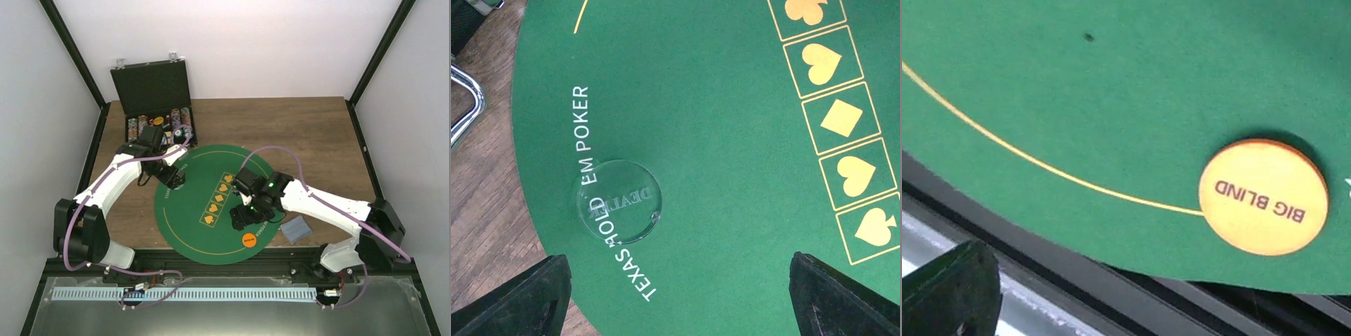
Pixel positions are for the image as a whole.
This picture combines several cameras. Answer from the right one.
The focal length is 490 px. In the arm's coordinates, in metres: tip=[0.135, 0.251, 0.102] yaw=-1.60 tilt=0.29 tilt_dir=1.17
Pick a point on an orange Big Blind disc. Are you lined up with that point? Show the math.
Orange Big Blind disc: pixel (1264, 199)
Going straight down, the gripper lands at: (1261, 110)
Offset right in the picture ≈ 0.004 m
Offset up in the picture ≈ -0.032 m
Picture right, in the arm's axes = (cos(yaw), sin(yaw)) = (cos(-1.60), sin(-1.60)) = (-0.029, -1.000)
Picture up, in the arm's axes = (-sin(yaw), cos(yaw)) = (1.000, -0.029)
Move = offset right * picture right + offset up * picture up = 0.004 * (-0.029, -1.000) + (-0.032) * (1.000, -0.029) = (-0.032, -0.003) m
Goal = tip + move = (0.135, 0.251) + (-0.032, -0.003) = (0.103, 0.248) m
Distance to move = sqrt((-0.032)^2 + (-0.003)^2) = 0.032 m
Lined up (within 0.02 m)? 0.032 >= 0.02, so no
